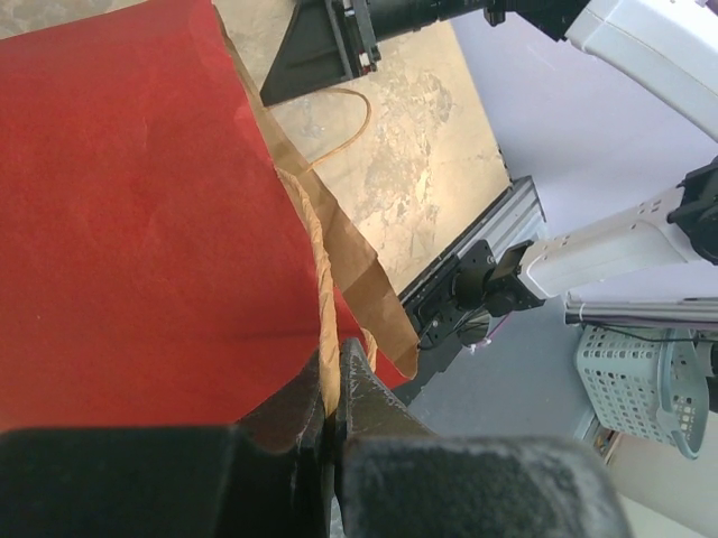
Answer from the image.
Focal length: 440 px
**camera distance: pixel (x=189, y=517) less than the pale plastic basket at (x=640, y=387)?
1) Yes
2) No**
1

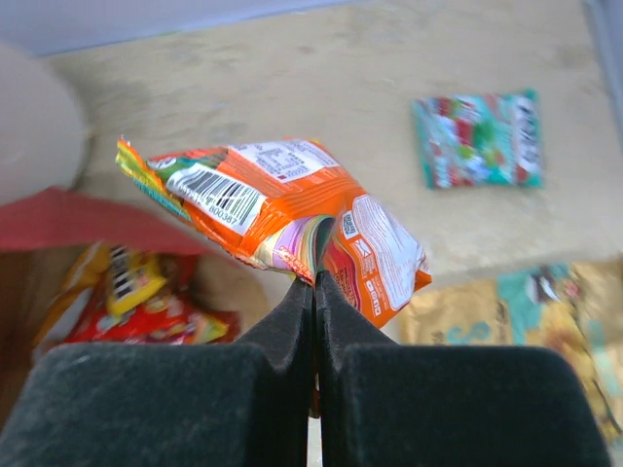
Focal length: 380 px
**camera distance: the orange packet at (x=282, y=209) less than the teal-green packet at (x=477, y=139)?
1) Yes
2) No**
1

